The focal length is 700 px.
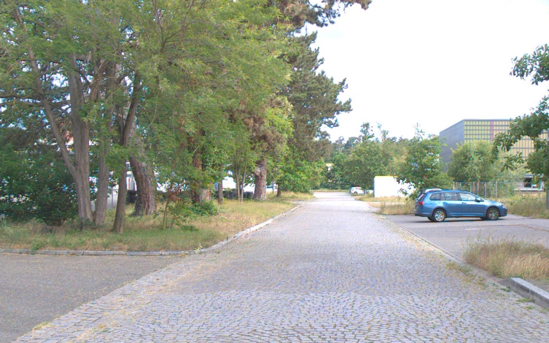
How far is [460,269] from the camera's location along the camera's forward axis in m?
13.8

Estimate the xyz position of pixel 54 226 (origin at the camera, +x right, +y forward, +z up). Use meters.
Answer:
(-6.28, 20.40, -1.50)

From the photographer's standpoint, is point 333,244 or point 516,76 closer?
point 516,76

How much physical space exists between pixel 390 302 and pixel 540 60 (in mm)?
6631

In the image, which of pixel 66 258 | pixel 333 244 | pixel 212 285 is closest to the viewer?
pixel 212 285

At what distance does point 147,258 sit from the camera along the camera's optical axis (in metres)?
16.5

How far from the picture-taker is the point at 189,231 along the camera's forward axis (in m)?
20.5

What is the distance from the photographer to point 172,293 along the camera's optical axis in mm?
10792

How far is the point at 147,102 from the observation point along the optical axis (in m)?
17.8

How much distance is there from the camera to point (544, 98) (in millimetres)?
13366

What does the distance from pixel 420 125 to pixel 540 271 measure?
114 feet

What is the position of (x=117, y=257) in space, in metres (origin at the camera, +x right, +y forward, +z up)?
(-3.64, 16.53, -1.92)

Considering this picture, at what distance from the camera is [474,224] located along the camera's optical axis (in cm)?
3044

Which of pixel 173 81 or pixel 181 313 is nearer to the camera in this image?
pixel 181 313

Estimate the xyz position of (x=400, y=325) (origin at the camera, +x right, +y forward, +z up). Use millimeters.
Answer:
(1434, 7867, -1672)

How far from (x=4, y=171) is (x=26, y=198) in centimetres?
201

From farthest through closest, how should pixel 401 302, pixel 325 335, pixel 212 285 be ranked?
pixel 212 285, pixel 401 302, pixel 325 335

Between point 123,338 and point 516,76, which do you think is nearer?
point 123,338

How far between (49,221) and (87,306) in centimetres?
1128

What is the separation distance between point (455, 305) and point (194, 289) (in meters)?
4.11

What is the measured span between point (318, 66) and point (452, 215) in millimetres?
25514

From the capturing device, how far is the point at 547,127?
13891mm

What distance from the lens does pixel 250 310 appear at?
29.2 ft
